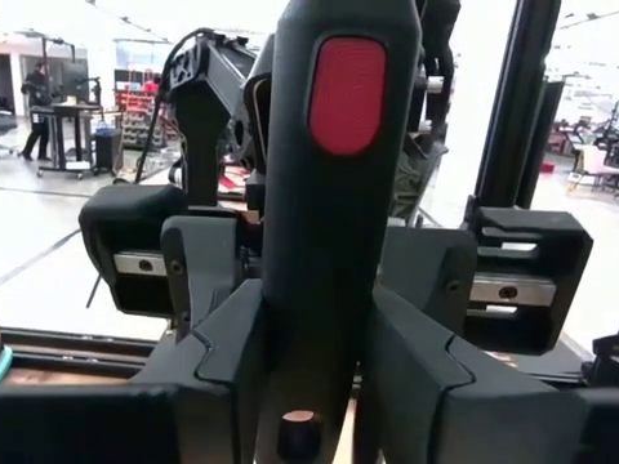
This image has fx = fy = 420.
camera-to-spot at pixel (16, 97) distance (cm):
457.8
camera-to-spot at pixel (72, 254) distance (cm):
302.1
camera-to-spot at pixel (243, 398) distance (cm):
6.9
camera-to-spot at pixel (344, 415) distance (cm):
10.3
